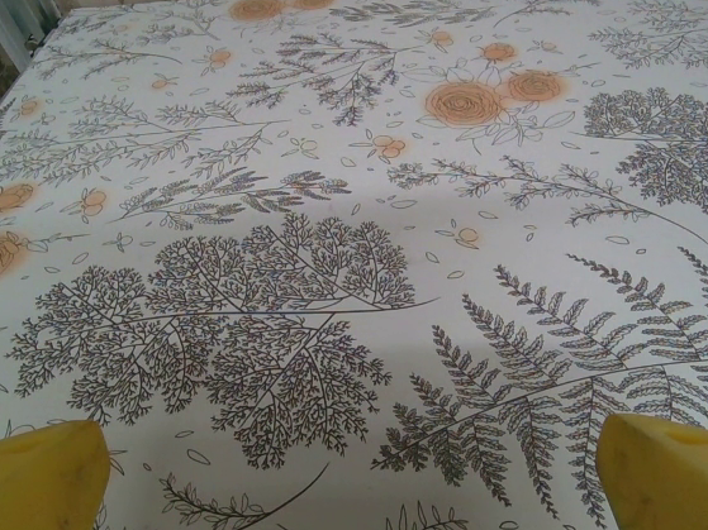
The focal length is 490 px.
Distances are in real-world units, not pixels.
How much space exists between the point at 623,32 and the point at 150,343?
31.5cm

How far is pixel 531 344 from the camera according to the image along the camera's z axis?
17.4 cm

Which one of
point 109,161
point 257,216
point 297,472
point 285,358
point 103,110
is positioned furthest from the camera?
point 103,110

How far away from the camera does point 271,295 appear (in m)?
0.19

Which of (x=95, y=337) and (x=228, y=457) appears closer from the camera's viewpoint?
(x=228, y=457)

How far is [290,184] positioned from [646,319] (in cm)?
15.6

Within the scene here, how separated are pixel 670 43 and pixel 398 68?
0.518 feet

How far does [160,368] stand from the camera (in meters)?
0.18

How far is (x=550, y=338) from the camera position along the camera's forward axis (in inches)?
6.89

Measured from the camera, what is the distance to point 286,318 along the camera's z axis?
0.19 m

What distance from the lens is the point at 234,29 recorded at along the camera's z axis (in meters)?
0.33

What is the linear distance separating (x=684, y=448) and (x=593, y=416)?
88 millimetres

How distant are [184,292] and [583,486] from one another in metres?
0.15

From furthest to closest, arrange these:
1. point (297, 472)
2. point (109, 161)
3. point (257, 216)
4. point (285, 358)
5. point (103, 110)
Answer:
point (103, 110), point (109, 161), point (257, 216), point (285, 358), point (297, 472)

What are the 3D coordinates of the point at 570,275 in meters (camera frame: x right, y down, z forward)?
(0.083, 0.004, 0.191)

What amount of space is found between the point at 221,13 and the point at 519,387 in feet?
1.07

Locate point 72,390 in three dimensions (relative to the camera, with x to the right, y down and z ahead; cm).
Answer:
(-10.1, 4.5, 17.3)

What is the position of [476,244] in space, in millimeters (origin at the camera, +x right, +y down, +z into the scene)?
(50, -8, 203)

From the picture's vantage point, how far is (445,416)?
160 mm

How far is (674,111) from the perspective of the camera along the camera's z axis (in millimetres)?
248

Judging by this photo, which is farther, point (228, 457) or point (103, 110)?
point (103, 110)

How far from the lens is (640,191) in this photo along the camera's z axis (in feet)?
0.71
